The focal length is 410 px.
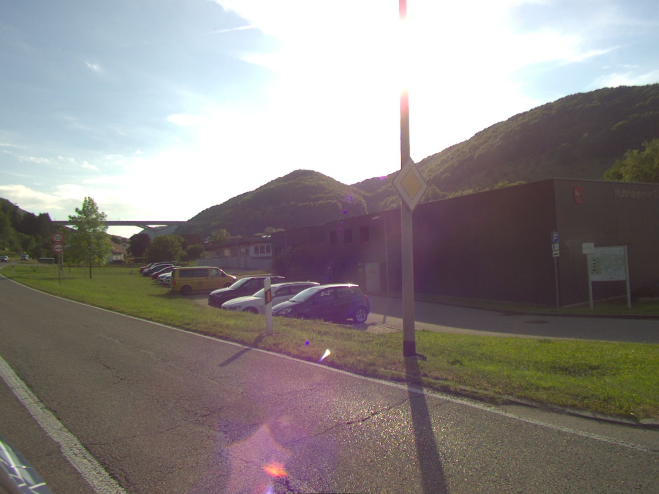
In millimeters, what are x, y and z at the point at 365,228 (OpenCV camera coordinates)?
(2884, -1422, 32376)

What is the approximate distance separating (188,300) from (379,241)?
1395cm

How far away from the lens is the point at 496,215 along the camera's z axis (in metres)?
21.2

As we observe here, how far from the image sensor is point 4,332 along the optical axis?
842 cm

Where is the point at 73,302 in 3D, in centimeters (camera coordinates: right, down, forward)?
(-923, 196, 1487)

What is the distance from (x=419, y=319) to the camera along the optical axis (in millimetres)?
16591

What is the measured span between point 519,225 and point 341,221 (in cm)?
1722

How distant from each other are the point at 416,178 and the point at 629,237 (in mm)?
20725

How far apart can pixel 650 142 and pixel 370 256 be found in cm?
4364

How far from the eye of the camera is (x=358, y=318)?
51.1 ft

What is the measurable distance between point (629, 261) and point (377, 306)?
10733mm

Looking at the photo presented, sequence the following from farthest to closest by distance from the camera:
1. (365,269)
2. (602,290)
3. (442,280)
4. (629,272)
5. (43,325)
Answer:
(365,269), (442,280), (602,290), (629,272), (43,325)

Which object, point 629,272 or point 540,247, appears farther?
point 540,247

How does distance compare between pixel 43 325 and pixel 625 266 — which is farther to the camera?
pixel 625 266

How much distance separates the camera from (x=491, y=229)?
21520 millimetres

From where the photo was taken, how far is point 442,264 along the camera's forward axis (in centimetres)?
2473

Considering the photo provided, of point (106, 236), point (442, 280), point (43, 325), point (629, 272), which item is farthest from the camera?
point (106, 236)

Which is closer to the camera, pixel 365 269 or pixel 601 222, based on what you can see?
pixel 601 222

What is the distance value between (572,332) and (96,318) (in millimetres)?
12964

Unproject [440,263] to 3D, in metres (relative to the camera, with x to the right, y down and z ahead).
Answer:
(6.71, 0.97, 24.80)

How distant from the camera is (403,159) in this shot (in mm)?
6033

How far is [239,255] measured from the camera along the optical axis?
71.8m

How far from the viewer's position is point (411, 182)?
19.7ft
